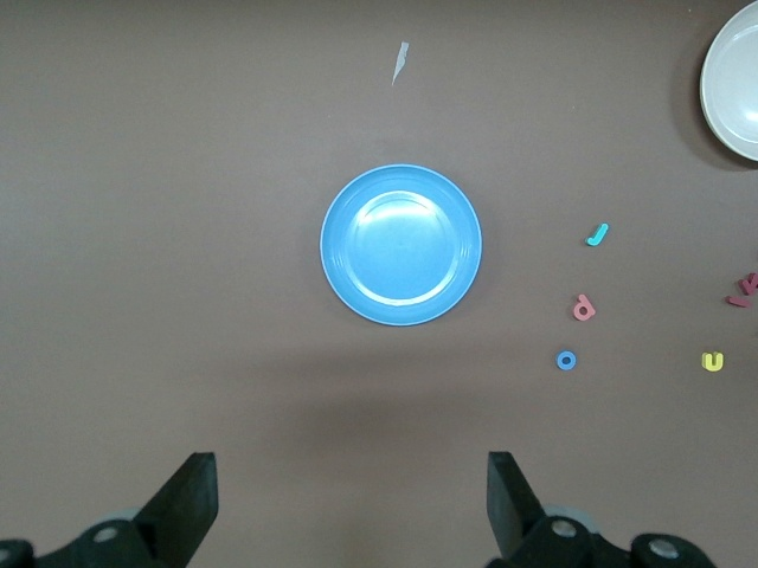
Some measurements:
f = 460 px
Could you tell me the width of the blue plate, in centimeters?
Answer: 19.7 centimetres
